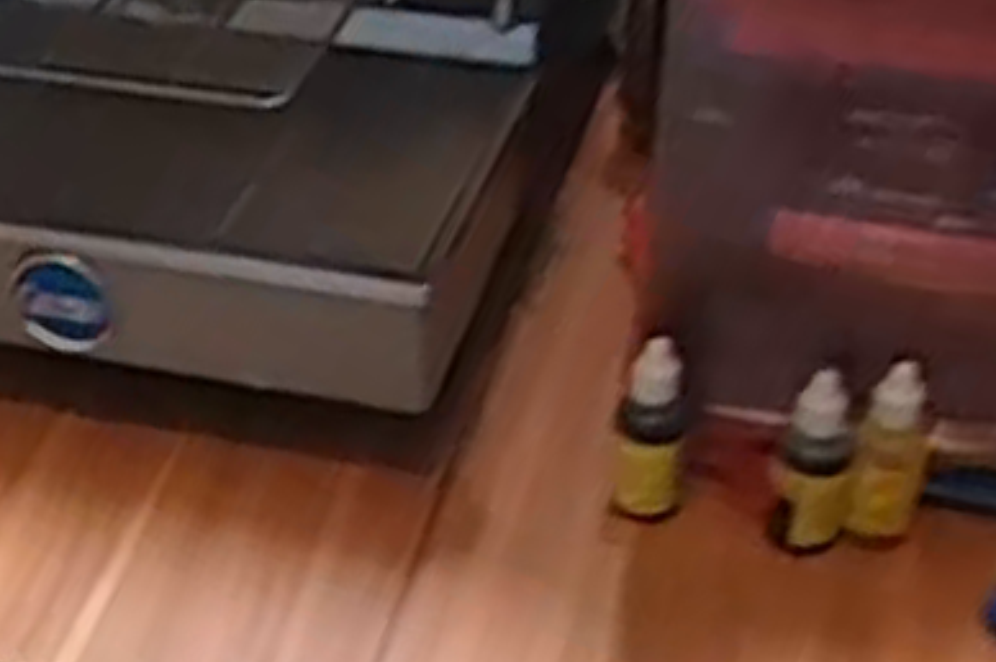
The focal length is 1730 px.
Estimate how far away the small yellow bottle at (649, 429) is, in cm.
71.0
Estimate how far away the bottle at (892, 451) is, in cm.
69.0
